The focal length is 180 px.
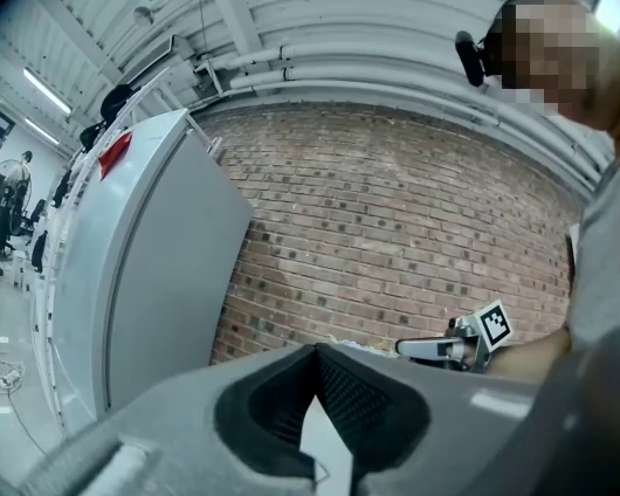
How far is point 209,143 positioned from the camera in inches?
41.79

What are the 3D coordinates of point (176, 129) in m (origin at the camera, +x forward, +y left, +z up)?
(0.363, 0.356, 0.322)

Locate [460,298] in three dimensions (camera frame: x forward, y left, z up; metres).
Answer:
(0.641, -0.695, -0.226)

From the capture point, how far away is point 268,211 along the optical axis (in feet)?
3.086

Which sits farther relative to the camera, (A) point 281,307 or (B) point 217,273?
(A) point 281,307

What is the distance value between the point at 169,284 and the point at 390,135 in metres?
1.369

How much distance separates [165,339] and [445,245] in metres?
1.209

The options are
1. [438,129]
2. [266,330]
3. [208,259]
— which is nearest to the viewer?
[208,259]

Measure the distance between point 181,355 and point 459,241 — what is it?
1321 millimetres

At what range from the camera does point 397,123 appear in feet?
3.312

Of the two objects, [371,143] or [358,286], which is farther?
[371,143]

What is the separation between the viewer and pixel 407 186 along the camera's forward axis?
0.849 m

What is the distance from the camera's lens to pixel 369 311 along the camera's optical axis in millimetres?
705

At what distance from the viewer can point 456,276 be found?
674 millimetres

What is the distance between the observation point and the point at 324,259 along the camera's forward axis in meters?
0.808

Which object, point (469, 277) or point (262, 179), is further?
point (262, 179)

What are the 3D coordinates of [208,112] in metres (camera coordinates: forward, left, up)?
(1.479, 1.057, 1.426)

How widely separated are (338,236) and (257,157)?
0.774m

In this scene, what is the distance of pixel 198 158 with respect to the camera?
1.551 ft

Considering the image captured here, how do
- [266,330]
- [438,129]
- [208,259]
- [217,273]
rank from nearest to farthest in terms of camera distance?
[208,259], [217,273], [266,330], [438,129]

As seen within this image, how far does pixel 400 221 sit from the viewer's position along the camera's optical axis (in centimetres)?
79.9

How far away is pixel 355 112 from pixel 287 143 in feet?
1.802

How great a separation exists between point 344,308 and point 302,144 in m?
1.006
